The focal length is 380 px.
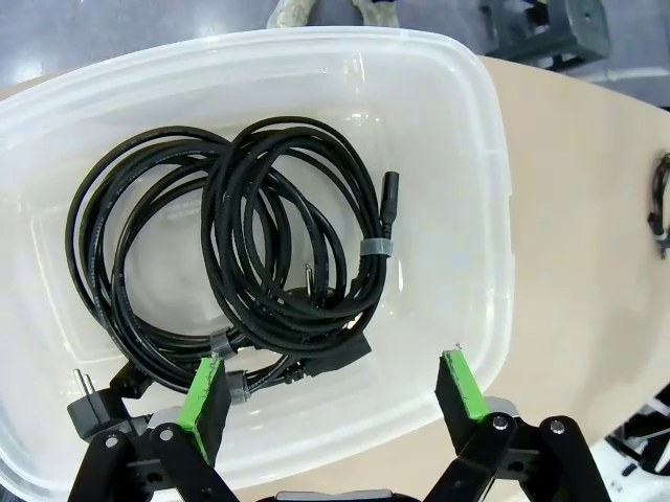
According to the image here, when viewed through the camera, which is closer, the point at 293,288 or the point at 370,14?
the point at 293,288

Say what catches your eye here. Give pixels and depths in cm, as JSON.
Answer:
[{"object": "bin", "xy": [476, 157], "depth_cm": 19.0}, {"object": "plug", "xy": [97, 411], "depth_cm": 17.3}, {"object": "larger coil", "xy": [137, 263], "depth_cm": 23.7}]

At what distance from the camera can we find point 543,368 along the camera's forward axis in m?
0.405

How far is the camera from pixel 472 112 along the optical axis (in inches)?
7.15

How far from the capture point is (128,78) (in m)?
0.132

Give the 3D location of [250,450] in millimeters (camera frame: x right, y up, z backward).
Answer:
(-46, -108, -191)

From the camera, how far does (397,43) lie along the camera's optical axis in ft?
0.521

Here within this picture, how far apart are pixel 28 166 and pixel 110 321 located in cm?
11.7

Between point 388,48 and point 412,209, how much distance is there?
12.0cm

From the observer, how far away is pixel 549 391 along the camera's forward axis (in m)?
0.422

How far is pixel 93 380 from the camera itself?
9.36 inches

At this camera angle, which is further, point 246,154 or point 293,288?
point 293,288

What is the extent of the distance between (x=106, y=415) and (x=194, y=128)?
17.9cm

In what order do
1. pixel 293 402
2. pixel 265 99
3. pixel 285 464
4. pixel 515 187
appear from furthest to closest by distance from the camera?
pixel 515 187 > pixel 293 402 > pixel 265 99 > pixel 285 464

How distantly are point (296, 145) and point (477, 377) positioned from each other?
0.587 ft

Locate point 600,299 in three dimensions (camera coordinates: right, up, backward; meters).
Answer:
(0.358, -0.056, -0.419)

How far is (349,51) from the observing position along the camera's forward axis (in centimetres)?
15.9

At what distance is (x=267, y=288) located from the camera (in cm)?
20.1
